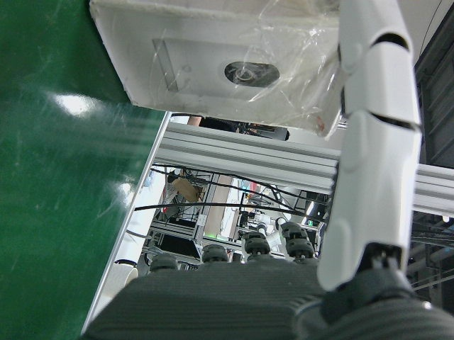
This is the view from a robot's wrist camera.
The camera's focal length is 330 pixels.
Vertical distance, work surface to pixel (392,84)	144 millimetres.
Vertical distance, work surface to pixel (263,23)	101 millimetres.
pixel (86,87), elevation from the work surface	0 millimetres.
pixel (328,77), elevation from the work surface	140 millimetres.
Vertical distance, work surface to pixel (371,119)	140 millimetres.
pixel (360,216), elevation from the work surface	139 millimetres.
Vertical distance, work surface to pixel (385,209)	144 millimetres.
